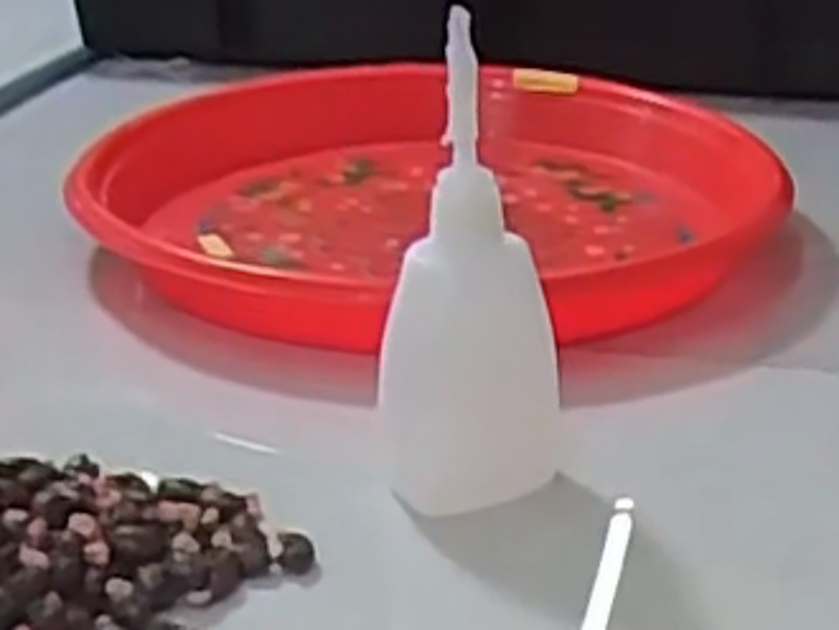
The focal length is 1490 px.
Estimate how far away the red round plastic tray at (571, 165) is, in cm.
53.3
